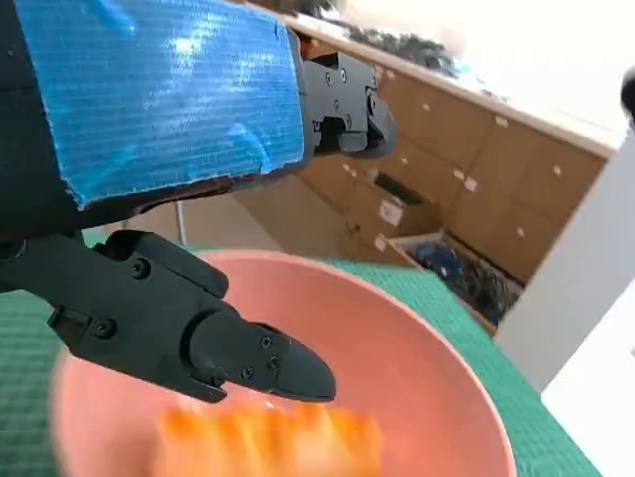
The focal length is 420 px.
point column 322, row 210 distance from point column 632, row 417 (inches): 66
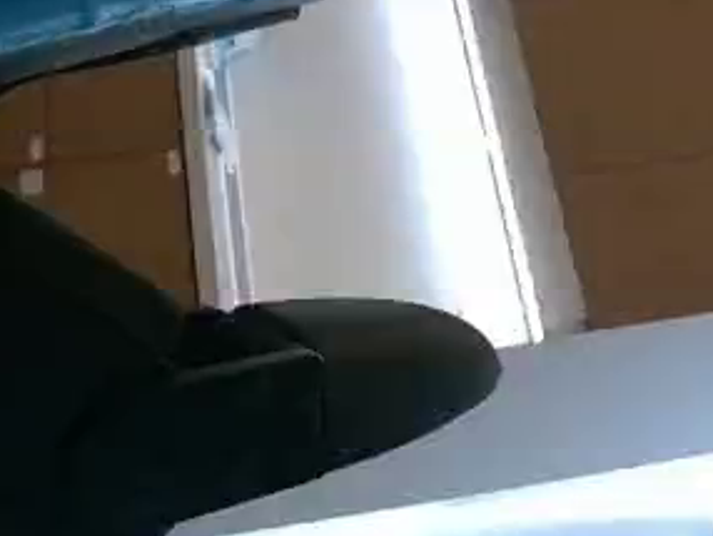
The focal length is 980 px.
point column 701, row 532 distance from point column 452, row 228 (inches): 42
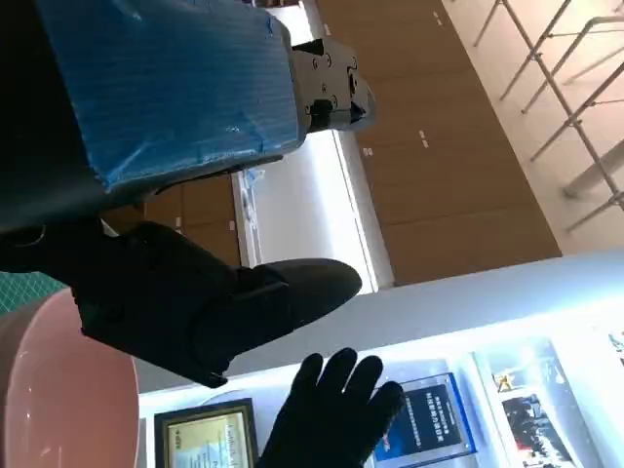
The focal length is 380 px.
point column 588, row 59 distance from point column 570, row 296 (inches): 97
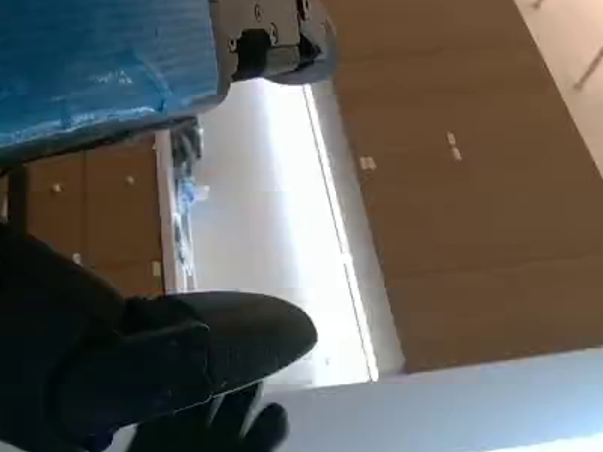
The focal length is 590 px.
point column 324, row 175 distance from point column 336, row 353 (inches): 28
